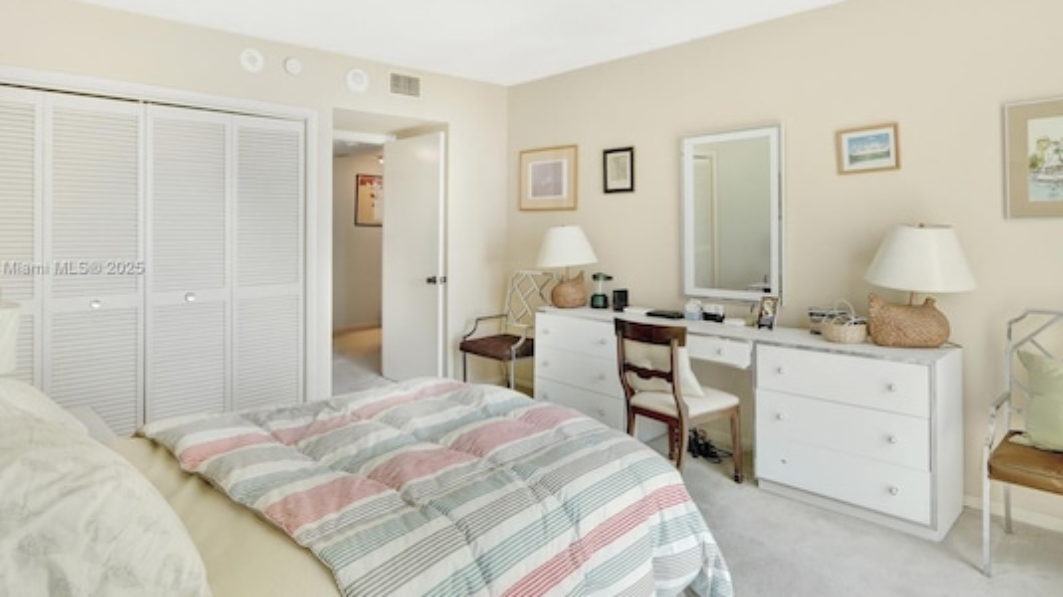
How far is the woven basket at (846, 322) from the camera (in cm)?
288.9
